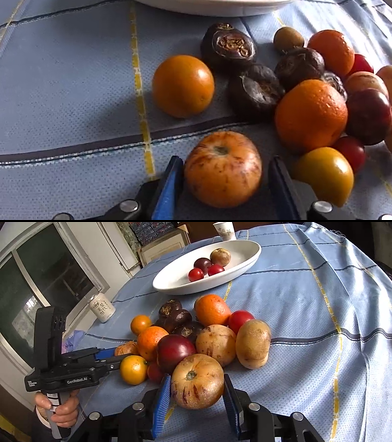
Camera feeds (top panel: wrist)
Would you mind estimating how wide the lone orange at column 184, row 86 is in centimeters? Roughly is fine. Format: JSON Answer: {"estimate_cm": 4}
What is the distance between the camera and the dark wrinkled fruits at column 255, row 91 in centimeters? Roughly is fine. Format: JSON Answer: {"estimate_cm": 15}
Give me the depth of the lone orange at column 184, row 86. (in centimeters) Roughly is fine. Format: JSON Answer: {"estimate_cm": 13}
